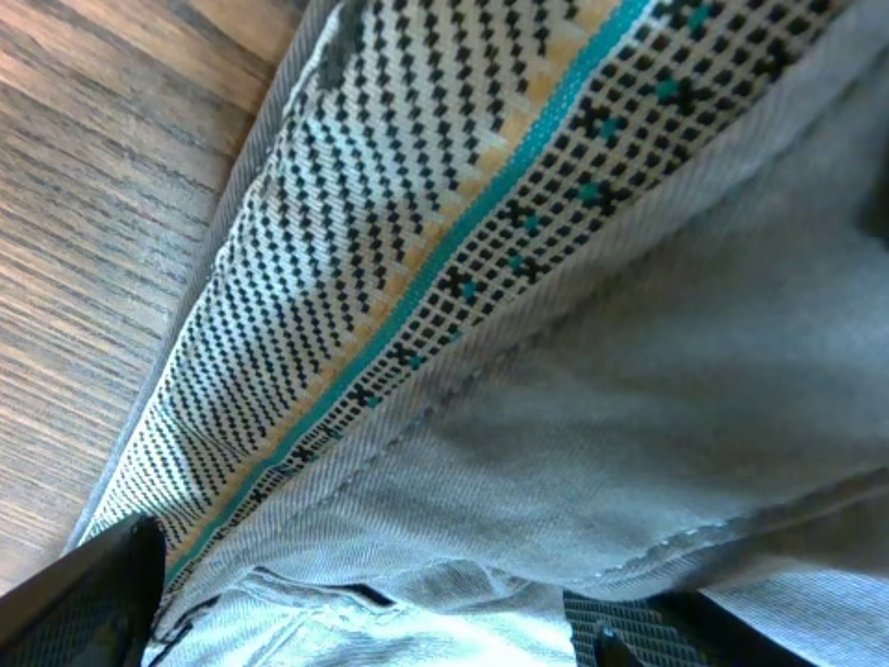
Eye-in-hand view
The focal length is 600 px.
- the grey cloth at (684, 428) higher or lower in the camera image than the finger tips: higher
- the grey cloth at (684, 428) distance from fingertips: 2.0 in
